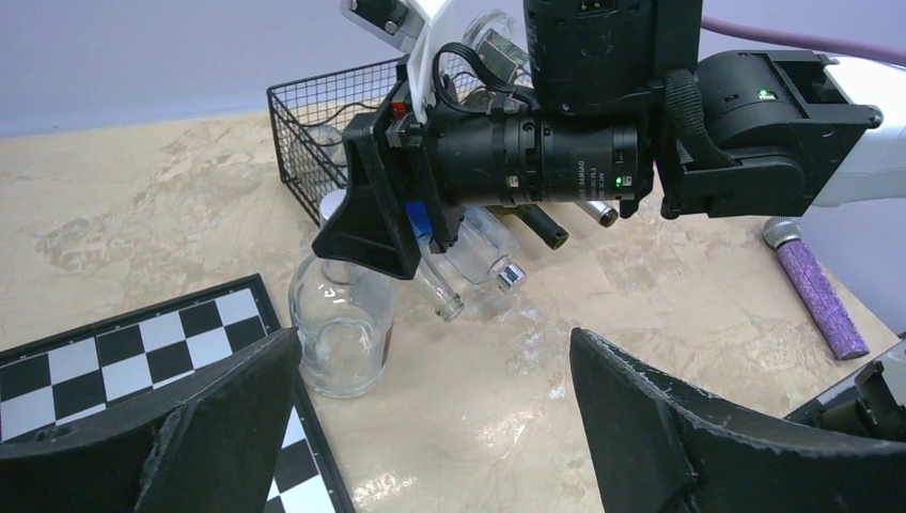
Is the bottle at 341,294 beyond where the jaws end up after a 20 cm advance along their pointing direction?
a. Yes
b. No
b
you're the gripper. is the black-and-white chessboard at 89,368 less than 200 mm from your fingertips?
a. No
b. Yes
a
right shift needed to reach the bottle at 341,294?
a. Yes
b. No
b
